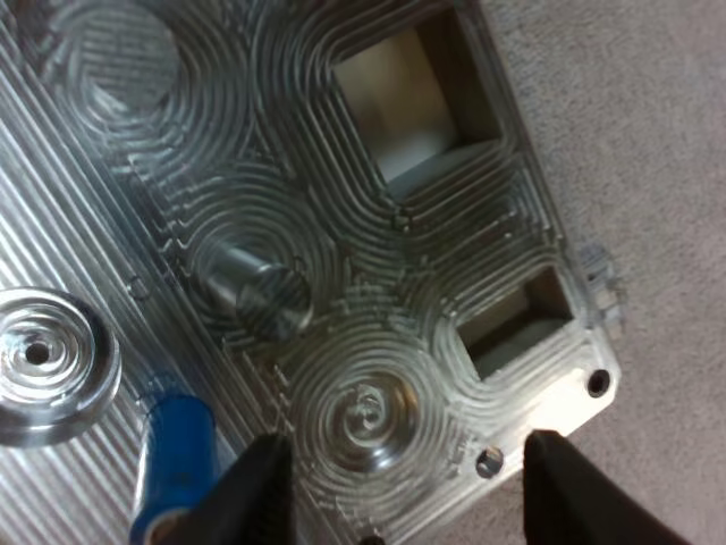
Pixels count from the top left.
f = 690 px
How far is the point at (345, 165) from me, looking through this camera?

Approximately 19.1 cm

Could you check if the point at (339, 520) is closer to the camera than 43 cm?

Yes

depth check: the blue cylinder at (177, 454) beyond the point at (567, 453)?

Yes

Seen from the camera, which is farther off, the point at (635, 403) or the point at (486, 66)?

The point at (635, 403)

